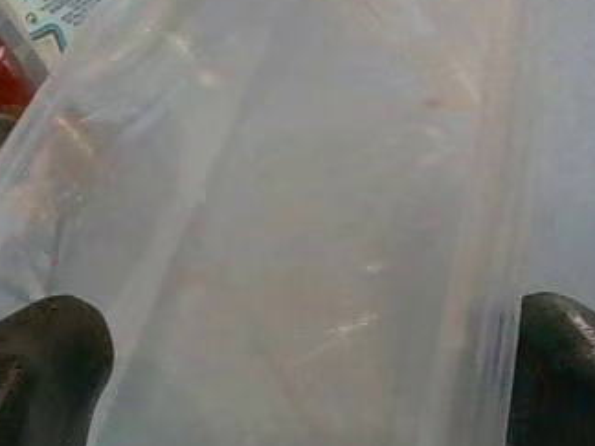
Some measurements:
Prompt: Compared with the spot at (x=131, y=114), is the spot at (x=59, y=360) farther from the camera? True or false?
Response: false

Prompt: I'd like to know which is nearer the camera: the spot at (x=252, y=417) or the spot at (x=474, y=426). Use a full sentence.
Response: Depth-wise, of the spot at (x=252, y=417) and the spot at (x=474, y=426), the nearer is the spot at (x=474, y=426).

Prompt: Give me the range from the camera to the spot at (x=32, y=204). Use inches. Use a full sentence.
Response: Relative to the camera, the spot at (x=32, y=204) sits at a depth of 7.6 inches.

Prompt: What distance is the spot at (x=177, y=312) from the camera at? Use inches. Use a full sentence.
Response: In this image, the depth of the spot at (x=177, y=312) is roughly 6.4 inches.

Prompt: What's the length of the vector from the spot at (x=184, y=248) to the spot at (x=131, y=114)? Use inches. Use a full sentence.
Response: The Euclidean distance from the spot at (x=184, y=248) to the spot at (x=131, y=114) measures 2.0 inches.

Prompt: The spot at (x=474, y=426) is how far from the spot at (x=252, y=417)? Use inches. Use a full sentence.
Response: The spot at (x=252, y=417) and the spot at (x=474, y=426) are 1.8 inches apart.

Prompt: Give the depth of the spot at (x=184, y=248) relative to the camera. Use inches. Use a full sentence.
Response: The scene depth at the spot at (x=184, y=248) is 7.0 inches.

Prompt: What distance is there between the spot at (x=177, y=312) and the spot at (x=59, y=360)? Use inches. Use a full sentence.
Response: The real-world distance between the spot at (x=177, y=312) and the spot at (x=59, y=360) is approximately 3.2 inches.

